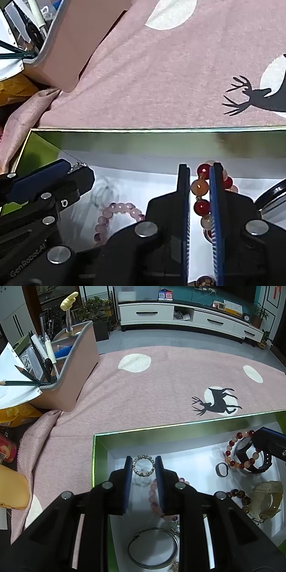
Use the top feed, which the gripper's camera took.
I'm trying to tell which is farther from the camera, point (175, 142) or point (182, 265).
point (175, 142)
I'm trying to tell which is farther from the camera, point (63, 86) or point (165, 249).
point (63, 86)
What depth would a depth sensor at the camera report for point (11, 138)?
13.9 inches
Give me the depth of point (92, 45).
14.0 inches
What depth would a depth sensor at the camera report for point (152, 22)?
12.7 inches
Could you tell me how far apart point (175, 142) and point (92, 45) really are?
9.8 inches
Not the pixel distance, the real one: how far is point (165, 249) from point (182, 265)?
0.3 inches
